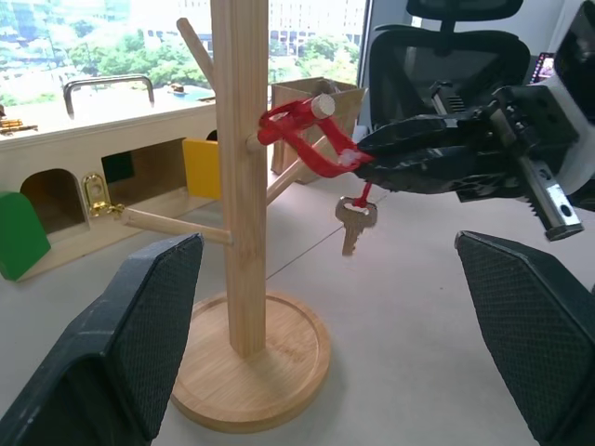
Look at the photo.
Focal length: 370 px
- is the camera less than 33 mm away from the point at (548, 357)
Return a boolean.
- False
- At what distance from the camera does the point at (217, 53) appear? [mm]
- 164 mm
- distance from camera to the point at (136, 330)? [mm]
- 63 mm
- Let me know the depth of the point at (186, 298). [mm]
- 88 mm
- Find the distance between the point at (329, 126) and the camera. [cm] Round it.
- 16 cm
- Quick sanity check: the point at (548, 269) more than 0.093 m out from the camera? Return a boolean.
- False
